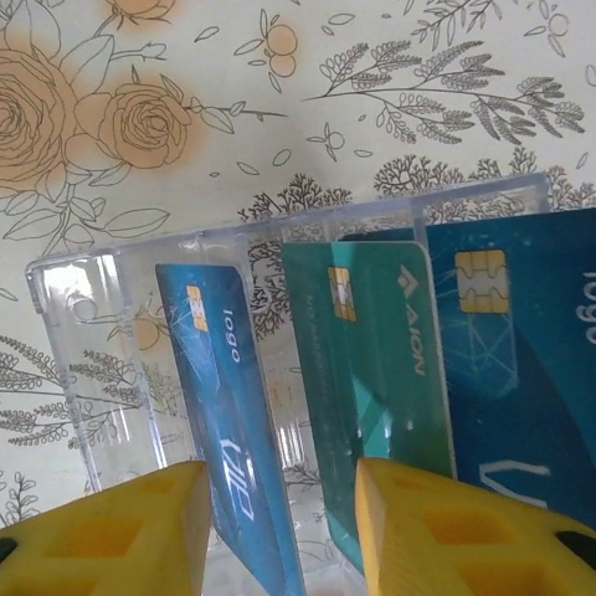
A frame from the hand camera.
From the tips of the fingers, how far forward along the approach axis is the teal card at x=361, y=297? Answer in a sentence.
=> The approach-axis offset between the TCP and the teal card at x=361, y=297 is 1.4 centimetres.
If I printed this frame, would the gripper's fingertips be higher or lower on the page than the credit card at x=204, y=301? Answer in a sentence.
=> In the frame, the gripper's fingertips appear lower than the credit card at x=204, y=301.
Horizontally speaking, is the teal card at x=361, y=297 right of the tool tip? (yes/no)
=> Yes.
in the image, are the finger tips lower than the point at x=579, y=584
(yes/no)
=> No.
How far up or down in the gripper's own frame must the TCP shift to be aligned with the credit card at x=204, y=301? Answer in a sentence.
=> The gripper's vertical error to the credit card at x=204, y=301, expressed in its own frame, is 2.6 centimetres up.
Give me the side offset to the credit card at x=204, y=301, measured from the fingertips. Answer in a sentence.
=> The lateral offset of the credit card at x=204, y=301 from the gripper fingertips is 1.7 centimetres to the left.
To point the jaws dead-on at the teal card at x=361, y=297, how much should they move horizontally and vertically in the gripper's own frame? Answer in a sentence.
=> The alignment correction needed for the teal card at x=361, y=297 in the gripper's frame is 1.5 centimetres to the right and 3.3 centimetres up.
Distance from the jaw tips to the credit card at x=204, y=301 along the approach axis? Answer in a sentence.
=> The axial distance from the jaws to the credit card at x=204, y=301 is 2.6 centimetres.
